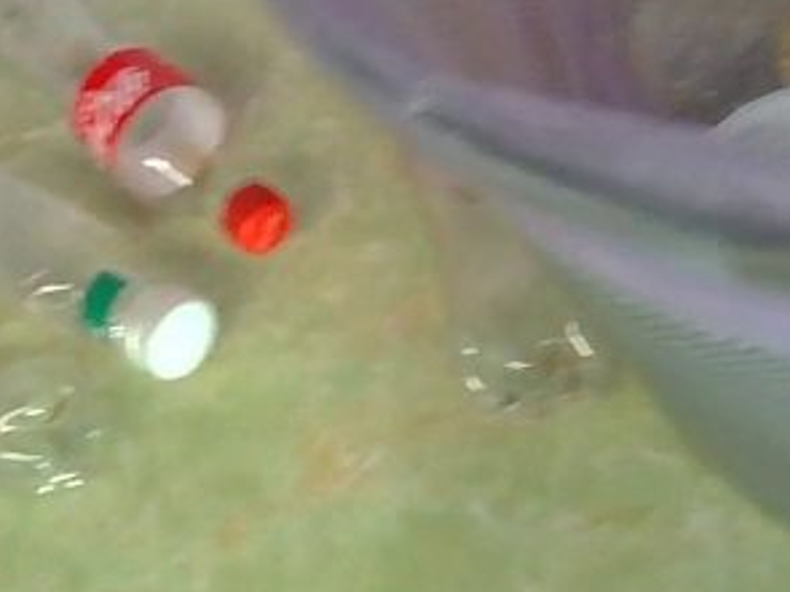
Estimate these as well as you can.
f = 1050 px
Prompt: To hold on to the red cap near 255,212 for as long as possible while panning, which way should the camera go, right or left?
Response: Left

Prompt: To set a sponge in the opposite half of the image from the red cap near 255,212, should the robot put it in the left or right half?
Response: Right

